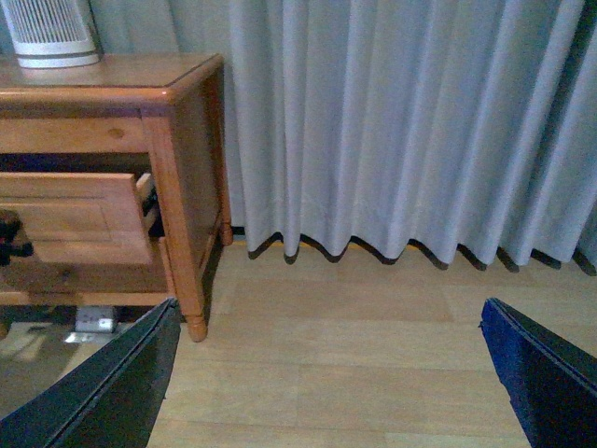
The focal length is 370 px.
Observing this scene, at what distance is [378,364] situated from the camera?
73.8cm

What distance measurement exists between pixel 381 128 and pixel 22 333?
908mm

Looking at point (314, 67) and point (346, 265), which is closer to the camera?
point (314, 67)

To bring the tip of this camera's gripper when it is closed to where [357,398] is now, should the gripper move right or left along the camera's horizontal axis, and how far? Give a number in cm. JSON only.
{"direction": "right", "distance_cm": 9.9}

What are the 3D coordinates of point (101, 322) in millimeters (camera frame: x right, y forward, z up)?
(-399, 746, -190)

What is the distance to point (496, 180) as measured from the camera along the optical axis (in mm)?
855

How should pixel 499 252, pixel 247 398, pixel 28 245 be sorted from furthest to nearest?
pixel 499 252
pixel 247 398
pixel 28 245

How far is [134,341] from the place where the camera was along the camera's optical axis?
8.0cm

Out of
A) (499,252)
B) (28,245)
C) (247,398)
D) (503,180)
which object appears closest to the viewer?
(28,245)

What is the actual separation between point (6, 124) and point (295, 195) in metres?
0.57

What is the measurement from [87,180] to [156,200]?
98 millimetres

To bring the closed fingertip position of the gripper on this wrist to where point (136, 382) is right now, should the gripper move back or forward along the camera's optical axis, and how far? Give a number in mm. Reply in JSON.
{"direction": "back", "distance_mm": 22}

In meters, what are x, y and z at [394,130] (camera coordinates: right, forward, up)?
(0.215, 0.838, 0.222)

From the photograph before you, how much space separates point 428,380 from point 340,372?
16.9 centimetres

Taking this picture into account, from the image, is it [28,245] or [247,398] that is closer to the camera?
[28,245]

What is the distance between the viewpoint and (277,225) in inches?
40.12

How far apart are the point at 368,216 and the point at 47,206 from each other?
2.334 feet

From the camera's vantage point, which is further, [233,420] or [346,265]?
[346,265]

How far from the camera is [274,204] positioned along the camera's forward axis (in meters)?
0.98

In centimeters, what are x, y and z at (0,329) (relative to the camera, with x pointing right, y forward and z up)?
(-64.4, 79.4, -21.9)

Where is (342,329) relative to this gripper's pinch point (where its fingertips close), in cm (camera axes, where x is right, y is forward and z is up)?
(8.8, 71.2, -19.9)

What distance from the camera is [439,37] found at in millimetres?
705

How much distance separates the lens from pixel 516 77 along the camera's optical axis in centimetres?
75.0

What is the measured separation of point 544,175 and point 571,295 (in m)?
0.33

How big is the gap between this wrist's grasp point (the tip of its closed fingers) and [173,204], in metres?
0.49

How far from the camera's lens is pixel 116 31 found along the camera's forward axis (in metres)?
0.78

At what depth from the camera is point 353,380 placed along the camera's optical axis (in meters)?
0.70
